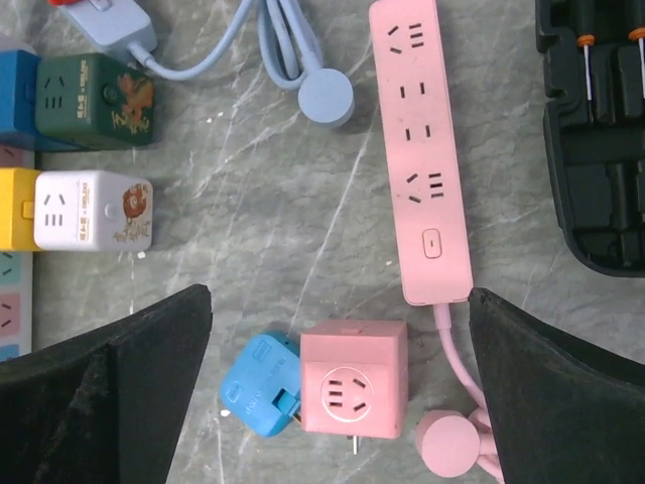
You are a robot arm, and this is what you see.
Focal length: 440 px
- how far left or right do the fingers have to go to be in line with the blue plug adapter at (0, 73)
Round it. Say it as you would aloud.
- ten inches left
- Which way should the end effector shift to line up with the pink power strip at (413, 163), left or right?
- right
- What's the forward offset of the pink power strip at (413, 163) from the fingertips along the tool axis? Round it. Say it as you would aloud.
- five inches
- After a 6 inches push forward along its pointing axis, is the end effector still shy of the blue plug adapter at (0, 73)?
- yep
